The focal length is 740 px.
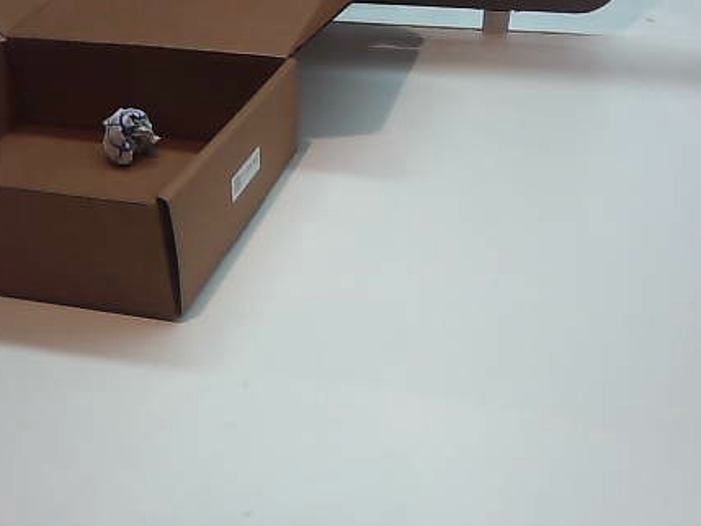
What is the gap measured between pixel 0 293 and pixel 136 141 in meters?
0.148

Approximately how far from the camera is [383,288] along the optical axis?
0.362 m

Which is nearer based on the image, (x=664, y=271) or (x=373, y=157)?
(x=664, y=271)

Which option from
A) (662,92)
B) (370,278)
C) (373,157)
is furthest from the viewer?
(662,92)

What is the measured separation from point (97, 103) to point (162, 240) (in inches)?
9.03

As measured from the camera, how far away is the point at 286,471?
268mm

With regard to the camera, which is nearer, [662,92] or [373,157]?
[373,157]

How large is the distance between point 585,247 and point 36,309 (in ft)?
0.902

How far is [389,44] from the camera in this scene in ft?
2.157

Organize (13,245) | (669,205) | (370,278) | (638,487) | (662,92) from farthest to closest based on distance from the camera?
1. (662,92)
2. (669,205)
3. (370,278)
4. (13,245)
5. (638,487)

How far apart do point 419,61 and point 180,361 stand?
0.395 metres

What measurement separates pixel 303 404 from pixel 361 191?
0.178m

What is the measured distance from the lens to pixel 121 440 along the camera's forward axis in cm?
28.1

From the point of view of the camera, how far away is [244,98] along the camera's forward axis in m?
0.474

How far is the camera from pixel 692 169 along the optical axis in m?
0.463

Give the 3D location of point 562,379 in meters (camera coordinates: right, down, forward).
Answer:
(0.088, 0.048, 0.309)

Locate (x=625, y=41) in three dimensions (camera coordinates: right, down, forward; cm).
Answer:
(23.9, -19.2, 66.0)

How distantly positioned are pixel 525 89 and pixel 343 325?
31.4cm

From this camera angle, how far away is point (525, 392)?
302mm

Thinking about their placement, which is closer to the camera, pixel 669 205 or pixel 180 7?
pixel 669 205

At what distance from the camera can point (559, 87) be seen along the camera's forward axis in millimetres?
574

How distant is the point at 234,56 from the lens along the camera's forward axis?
0.463 m

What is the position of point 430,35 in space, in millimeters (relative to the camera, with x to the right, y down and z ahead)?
(72, -205, 678)
